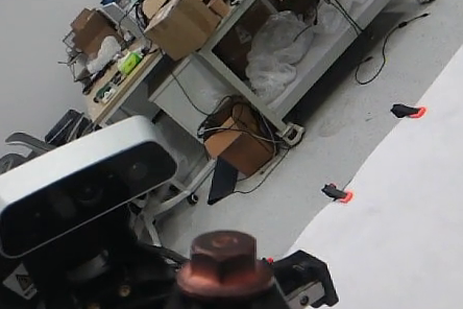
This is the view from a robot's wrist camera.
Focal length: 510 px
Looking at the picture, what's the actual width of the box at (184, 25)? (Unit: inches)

10.3 inches

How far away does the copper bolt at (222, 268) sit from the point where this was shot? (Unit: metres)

0.098 metres

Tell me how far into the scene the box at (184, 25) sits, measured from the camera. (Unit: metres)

2.070 metres

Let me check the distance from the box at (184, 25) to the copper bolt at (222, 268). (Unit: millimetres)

2058 millimetres

